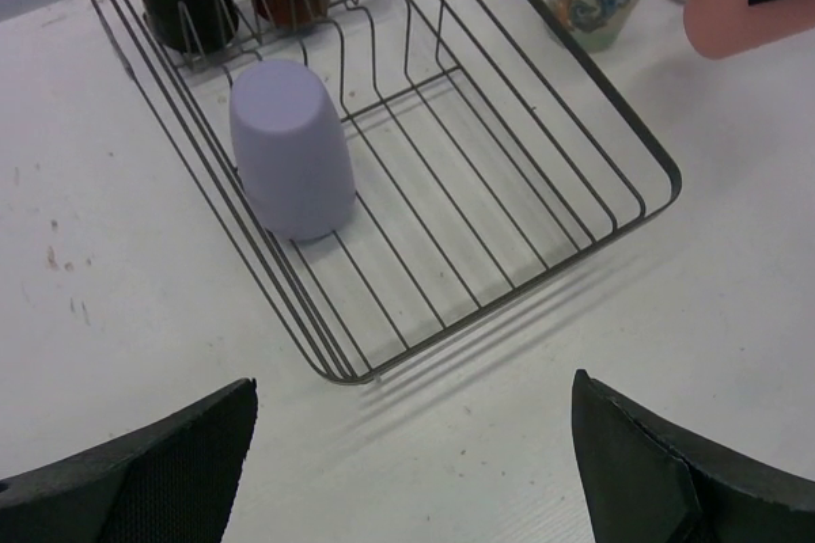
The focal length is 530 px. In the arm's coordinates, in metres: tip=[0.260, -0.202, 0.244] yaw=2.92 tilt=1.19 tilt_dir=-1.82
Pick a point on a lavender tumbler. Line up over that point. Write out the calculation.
Lavender tumbler: at (290, 145)
Where the gripper would land: (404, 471)
Gap right in the picture: about -0.069 m
Gap up in the picture: about 0.166 m
Picture right, in the arm's axes = (cos(yaw), sin(yaw)) = (cos(2.92), sin(2.92)) = (-0.976, 0.220)
Picture up, in the arm's axes = (-sin(yaw), cos(yaw)) = (-0.220, -0.976)
Move = gap right * picture right + gap up * picture up = -0.069 * (-0.976, 0.220) + 0.166 * (-0.220, -0.976) = (0.031, -0.177) m
New position = tip + move = (0.260, -0.202) + (0.031, -0.177) = (0.291, -0.379) m
Distance to move = sqrt(0.031^2 + (-0.177)^2) = 0.180 m
Already lined up (within 0.02 m)? 0.180 >= 0.02, so no
